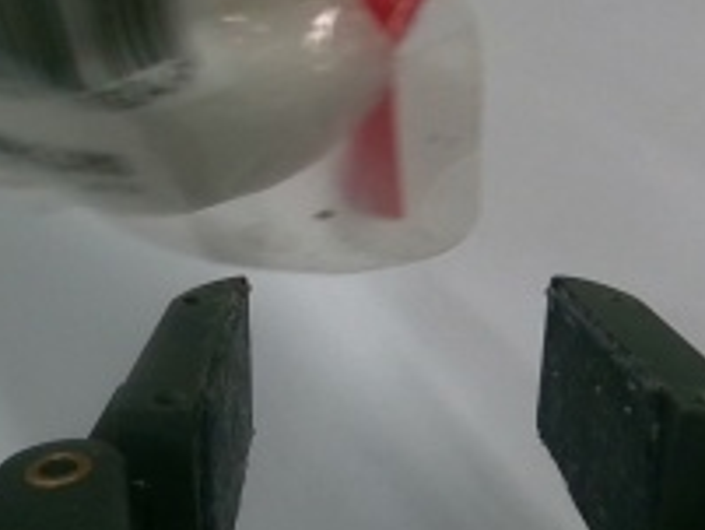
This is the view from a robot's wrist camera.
Looking at this photo, what's the depth of the spot at (215, 257)?
[A] 11.1 inches
[B] 7.3 inches
Answer:
B
From this vantage point, how far off is the spot at (85, 426)?
[A] 14.2 inches
[B] 6.6 inches
Answer:
B
Is the spot at (113, 461) more remote from the camera than the spot at (443, 458)?
[A] No
[B] Yes
Answer:
A
Let me know the depth of the spot at (61, 422).
[A] 12.7 inches
[B] 6.7 inches
Answer:
B
